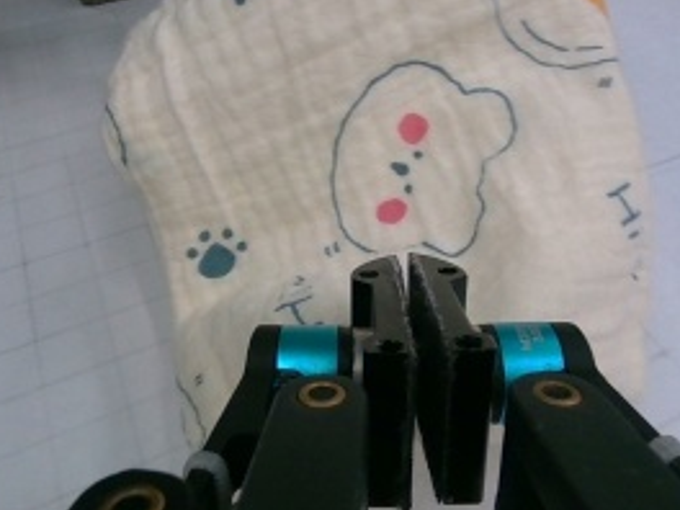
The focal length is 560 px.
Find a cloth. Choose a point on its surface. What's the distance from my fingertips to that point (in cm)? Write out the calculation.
Where the fingertips would meet: at (388, 315), depth ≈ 11.2 cm
Cloth: at (361, 117), depth ≈ 17.7 cm
Forward = object depth - fingertip depth = 17.7 - 11.2 = 6.5 cm
Right of the fingertips ≈ -0.3 cm
Down from the fingertips ≈ -5.9 cm
Straight-line distance = √(forward² + right² + down²) = √(6.5² + (-0.3)² + (-5.9)²) = 8.8 cm
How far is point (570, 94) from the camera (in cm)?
17.1
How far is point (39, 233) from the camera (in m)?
0.227
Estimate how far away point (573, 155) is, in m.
0.172
